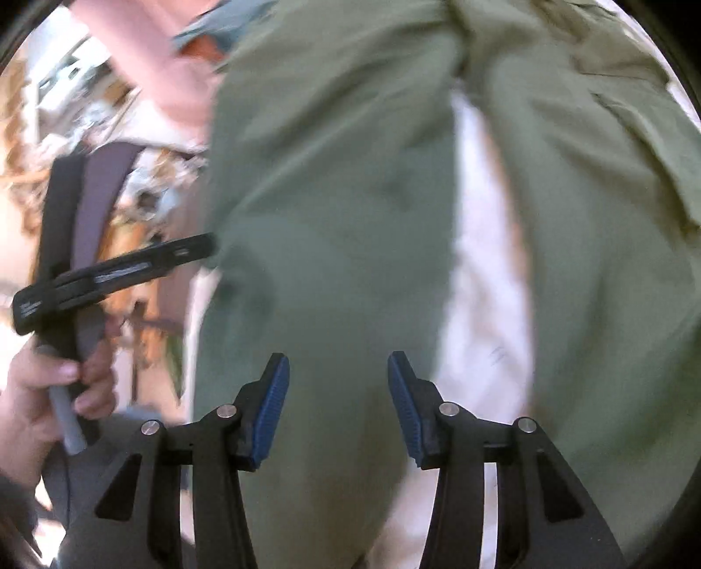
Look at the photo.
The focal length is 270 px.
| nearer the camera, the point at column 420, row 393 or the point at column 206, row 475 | The point at column 206, row 475. |
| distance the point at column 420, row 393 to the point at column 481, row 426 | 2.6 cm. |
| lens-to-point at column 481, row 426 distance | 6.8 cm. |
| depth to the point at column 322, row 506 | 12.7 cm. |
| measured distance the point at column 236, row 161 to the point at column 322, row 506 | 24.8 cm. |
